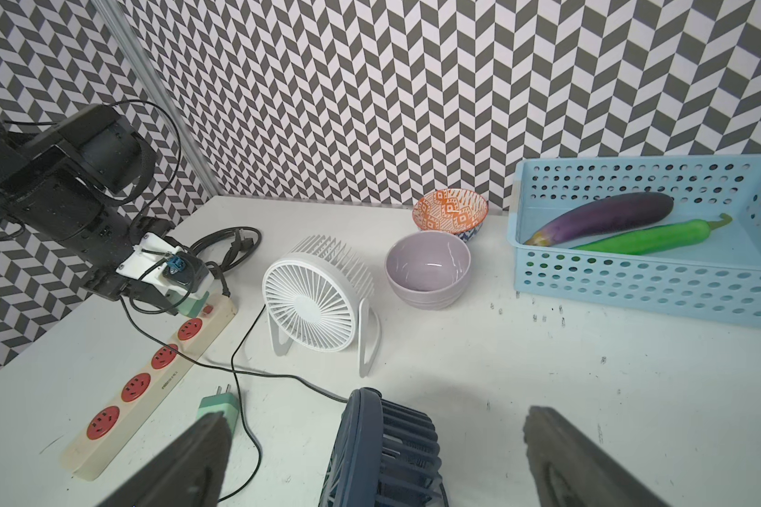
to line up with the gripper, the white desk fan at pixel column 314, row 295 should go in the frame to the right.
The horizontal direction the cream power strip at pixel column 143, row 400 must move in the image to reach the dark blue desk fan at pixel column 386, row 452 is right.
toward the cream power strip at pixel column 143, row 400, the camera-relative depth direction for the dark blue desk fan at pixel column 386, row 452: farther
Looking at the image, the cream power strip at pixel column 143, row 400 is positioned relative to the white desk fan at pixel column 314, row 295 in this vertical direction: down.
